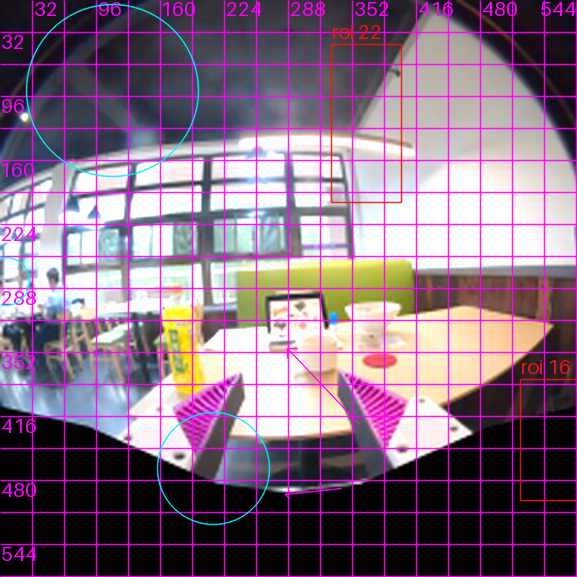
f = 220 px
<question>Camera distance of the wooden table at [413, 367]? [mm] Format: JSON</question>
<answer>{"estimate_mm": 453}</answer>
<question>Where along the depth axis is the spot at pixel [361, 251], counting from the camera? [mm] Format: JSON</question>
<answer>{"estimate_mm": 3435}</answer>
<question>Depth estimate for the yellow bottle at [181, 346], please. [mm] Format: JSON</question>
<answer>{"estimate_mm": 396}</answer>
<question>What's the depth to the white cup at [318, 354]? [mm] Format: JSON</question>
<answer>{"estimate_mm": 494}</answer>
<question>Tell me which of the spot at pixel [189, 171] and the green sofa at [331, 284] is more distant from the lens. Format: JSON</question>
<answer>{"estimate": "spot at pixel [189, 171]"}</answer>
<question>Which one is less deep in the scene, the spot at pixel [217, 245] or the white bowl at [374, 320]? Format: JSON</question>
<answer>{"estimate": "white bowl at [374, 320]"}</answer>
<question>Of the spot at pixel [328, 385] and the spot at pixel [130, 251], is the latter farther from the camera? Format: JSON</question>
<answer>{"estimate": true}</answer>
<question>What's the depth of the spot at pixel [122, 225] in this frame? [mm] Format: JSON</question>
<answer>{"estimate_mm": 2676}</answer>
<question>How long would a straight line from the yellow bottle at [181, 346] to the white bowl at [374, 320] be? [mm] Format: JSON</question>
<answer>{"estimate_mm": 595}</answer>
